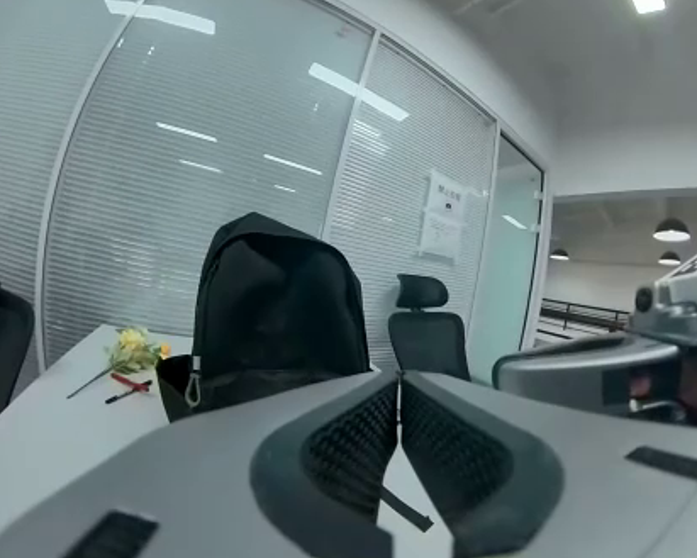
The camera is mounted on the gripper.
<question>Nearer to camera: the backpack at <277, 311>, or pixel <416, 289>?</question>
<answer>The backpack at <277, 311>.</answer>
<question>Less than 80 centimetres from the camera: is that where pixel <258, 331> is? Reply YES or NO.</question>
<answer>YES.</answer>
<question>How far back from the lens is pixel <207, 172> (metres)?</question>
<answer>Approx. 0.855 metres.</answer>
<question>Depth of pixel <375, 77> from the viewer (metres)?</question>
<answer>Approx. 1.056 metres.</answer>
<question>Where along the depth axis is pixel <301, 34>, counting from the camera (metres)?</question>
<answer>Approx. 0.867 metres.</answer>
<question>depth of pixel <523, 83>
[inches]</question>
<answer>Approx. 61.4 inches.</answer>
